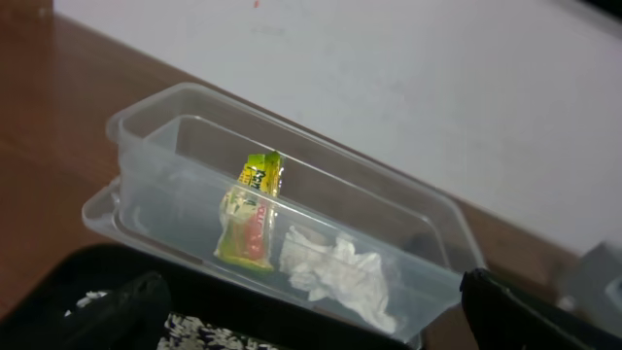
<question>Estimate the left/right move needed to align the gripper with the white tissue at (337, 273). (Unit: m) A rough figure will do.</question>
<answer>right: 0.02 metres</answer>
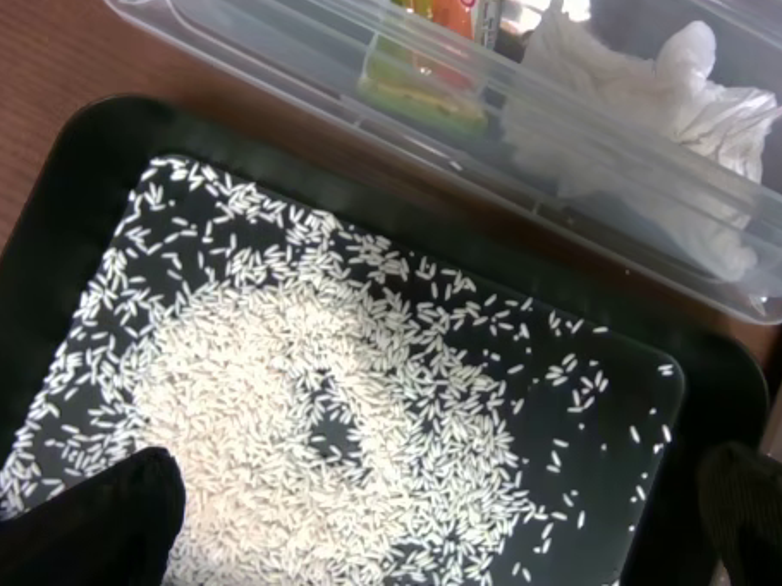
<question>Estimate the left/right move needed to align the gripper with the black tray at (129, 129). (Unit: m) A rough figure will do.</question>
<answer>left: 0.12 metres</answer>
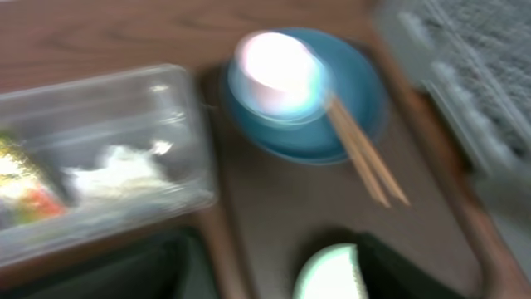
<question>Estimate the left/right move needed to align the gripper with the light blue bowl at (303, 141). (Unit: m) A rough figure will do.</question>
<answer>right: 0.05 metres</answer>
